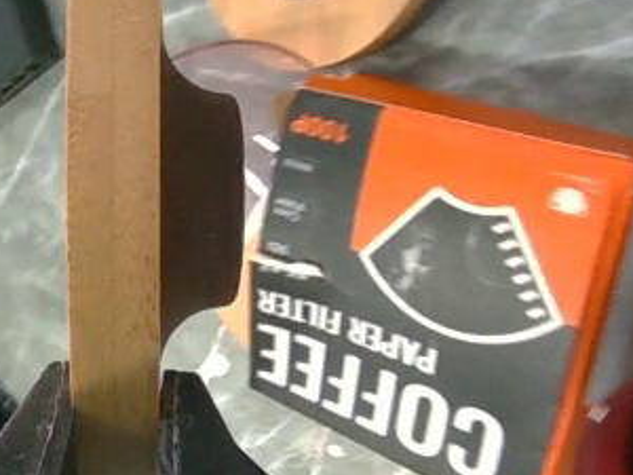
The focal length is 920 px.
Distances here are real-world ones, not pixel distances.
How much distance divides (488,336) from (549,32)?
0.119 m

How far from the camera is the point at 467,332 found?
13.00 inches

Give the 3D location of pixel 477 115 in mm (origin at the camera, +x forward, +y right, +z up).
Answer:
(336, 54, 42)

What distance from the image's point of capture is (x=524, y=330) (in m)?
0.318

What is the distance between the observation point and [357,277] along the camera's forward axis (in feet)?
1.162

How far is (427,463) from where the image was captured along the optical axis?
352mm

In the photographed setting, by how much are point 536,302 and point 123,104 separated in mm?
225

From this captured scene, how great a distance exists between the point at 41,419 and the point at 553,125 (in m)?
0.261

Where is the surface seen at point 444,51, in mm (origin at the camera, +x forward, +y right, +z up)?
(386, 49, 75)

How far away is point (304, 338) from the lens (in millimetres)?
376

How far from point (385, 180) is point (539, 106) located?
0.070 meters

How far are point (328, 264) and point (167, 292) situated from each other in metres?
0.220

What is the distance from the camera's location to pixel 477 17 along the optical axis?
377 mm

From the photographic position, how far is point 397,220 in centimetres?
34.1

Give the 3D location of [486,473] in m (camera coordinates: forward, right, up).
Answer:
(0.336, 0.059, -0.084)

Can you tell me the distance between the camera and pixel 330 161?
1.166 feet

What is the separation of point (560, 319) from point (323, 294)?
9.3 cm

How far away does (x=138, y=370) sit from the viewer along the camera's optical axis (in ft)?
0.379
